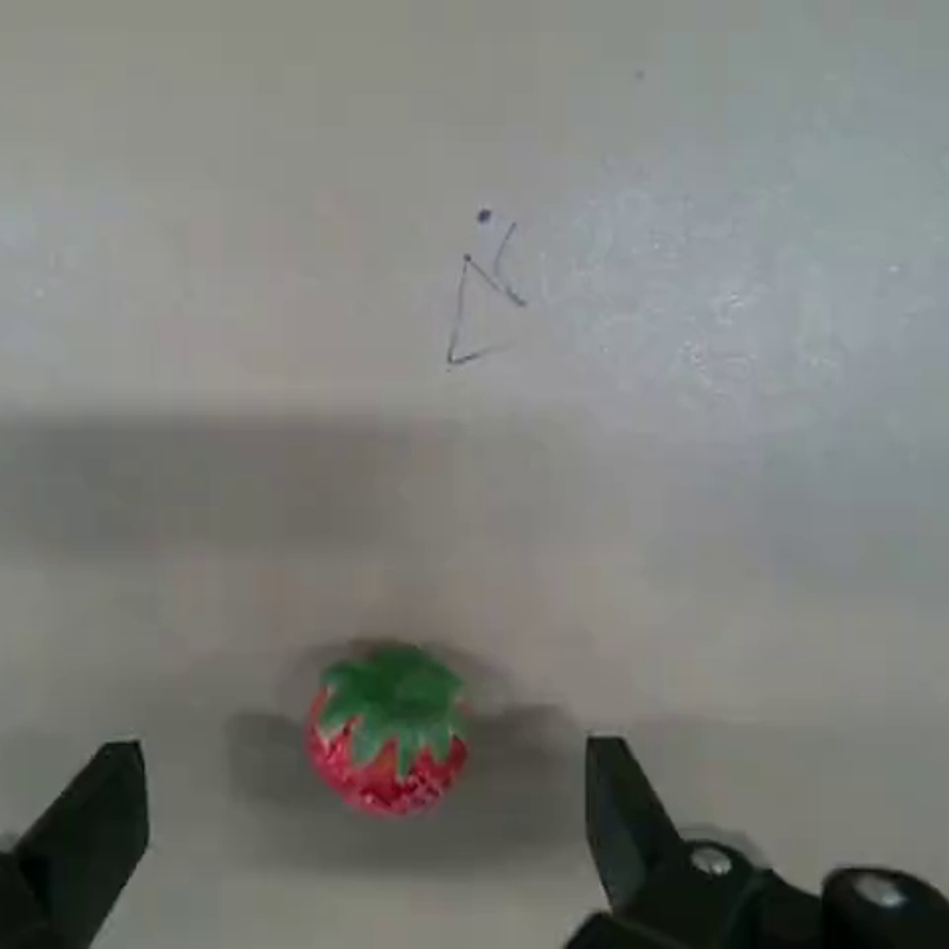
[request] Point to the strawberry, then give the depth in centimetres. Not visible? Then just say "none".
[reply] (386,728), 15 cm
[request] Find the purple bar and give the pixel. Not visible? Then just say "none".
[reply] none
